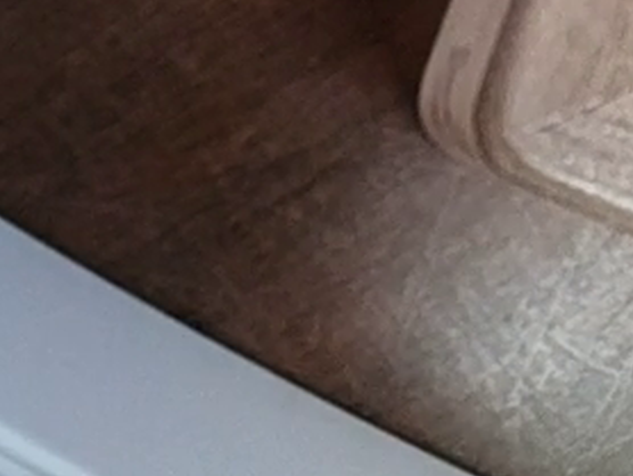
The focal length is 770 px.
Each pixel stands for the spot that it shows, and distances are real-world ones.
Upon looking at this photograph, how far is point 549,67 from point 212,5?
40 mm

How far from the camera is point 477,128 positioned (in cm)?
7.2

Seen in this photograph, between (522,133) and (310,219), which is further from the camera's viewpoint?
(310,219)

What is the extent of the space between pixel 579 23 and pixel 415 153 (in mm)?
30

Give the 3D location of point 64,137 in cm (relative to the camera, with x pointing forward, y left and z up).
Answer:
(8.8, 3.0, 1.2)

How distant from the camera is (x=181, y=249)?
0.09 m

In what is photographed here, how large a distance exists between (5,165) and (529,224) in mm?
67

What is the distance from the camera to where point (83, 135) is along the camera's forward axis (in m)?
0.09

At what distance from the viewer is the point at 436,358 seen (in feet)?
0.33

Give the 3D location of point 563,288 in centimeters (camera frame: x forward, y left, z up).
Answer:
(10.1, -3.3, -0.7)

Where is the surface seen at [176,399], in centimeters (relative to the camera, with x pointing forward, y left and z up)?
(7.5, 1.4, -1.6)

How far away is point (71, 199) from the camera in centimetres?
9.0

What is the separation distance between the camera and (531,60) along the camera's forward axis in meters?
0.07

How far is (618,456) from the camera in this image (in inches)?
4.28

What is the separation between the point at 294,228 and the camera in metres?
0.09

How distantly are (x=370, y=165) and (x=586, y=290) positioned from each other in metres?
0.04

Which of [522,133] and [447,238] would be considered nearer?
[522,133]

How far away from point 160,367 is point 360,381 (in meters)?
0.03

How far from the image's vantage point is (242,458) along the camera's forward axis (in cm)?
7.2
